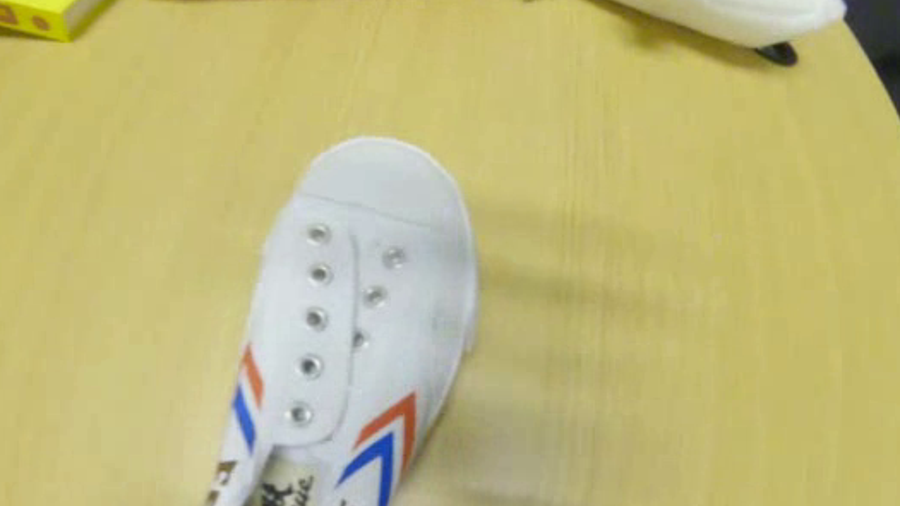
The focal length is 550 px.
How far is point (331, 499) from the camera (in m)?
0.163
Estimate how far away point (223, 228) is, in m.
0.245
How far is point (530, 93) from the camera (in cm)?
27.2
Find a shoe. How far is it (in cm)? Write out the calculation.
Pixel: (352, 354)
Endpoints: (231, 399), (423, 447)
Apparent size = sqrt((423 - 231)^2 + (447 - 399)^2) = 198 px
Physical size ≈ 6.5 cm
Depth = focal length * physical size / apparent size = 550 * 6.5 / 198 = 18.1 cm
